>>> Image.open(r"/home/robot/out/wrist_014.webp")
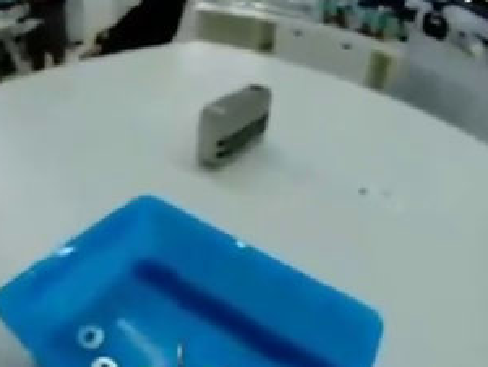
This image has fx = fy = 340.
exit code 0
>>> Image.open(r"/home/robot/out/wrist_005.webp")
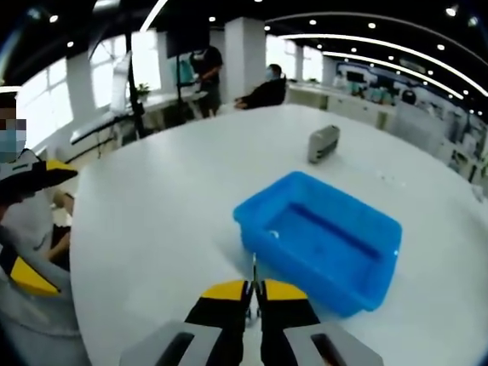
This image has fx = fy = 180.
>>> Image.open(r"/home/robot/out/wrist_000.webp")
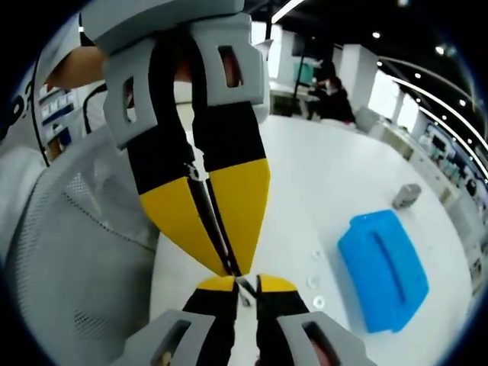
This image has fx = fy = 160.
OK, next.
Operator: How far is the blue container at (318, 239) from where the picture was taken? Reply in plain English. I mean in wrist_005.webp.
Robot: The blue container at (318, 239) sits about 20.9 cm away.
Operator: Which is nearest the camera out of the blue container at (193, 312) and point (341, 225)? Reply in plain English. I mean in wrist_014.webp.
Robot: The blue container at (193, 312) is in front.
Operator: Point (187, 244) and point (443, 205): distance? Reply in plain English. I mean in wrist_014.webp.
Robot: Roughly 35.6 cm in a straight line.
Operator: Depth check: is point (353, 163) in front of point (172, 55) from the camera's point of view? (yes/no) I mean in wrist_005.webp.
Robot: Yes.
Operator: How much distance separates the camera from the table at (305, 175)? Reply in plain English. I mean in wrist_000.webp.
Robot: The camera is 32.0 cm from the table at (305, 175).
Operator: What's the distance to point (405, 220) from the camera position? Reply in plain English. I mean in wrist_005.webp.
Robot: 21.6 cm.
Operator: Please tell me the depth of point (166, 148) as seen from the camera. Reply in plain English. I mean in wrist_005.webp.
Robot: Roughly 48.3 cm.
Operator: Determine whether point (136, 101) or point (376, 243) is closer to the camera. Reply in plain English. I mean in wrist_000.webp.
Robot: Point (136, 101) is nearer.
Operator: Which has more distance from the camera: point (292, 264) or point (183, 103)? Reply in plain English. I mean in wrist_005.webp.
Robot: Point (183, 103), I'd say.
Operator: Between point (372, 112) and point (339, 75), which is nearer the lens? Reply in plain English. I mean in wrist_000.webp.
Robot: The closer one is point (372, 112).
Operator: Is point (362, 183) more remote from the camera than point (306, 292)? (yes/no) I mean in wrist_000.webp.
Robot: Yes.
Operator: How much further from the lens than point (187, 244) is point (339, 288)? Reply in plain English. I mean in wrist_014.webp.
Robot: Point (339, 288) is farther by 3.9 cm.
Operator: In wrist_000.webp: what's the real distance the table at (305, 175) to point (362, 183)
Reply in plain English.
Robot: Estimated: 17.3 cm.
